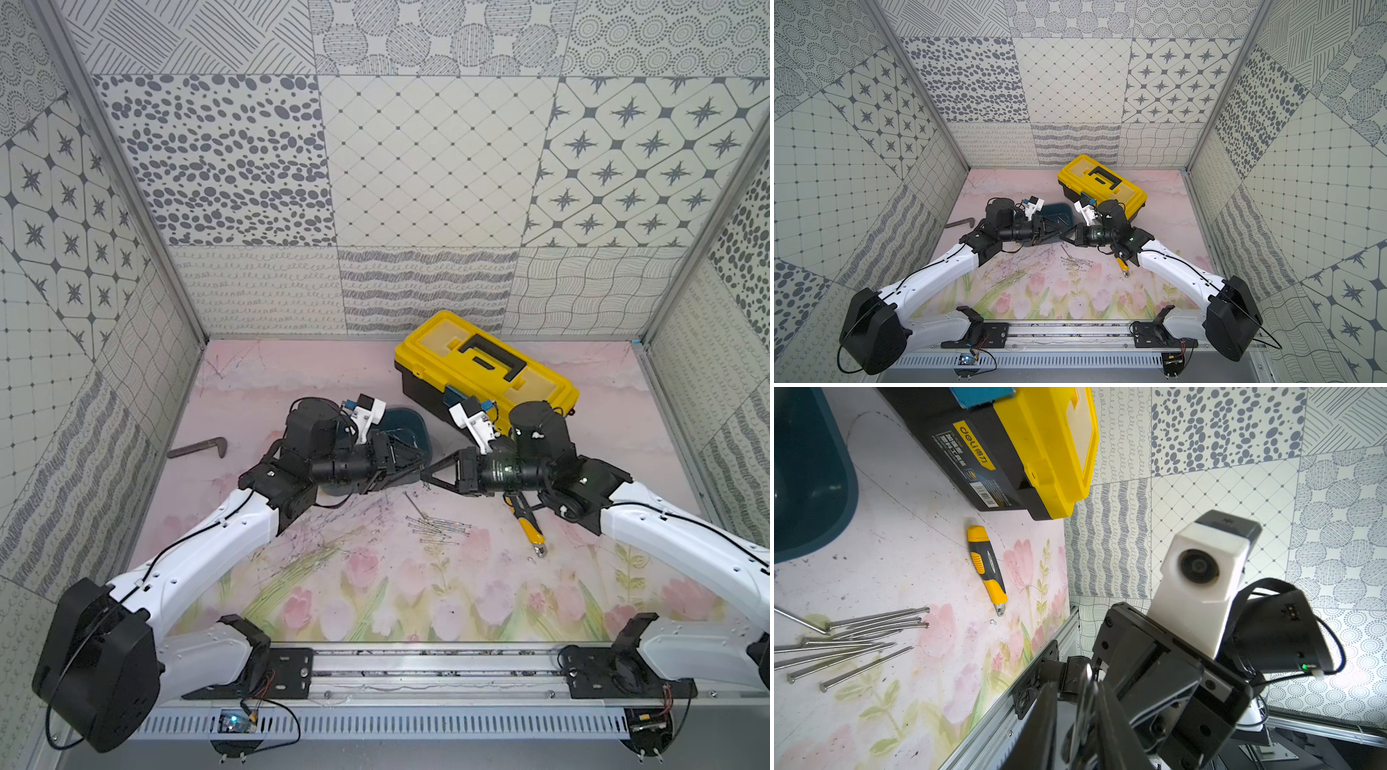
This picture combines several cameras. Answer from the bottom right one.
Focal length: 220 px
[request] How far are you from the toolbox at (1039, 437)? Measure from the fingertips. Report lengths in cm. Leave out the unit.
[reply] 21
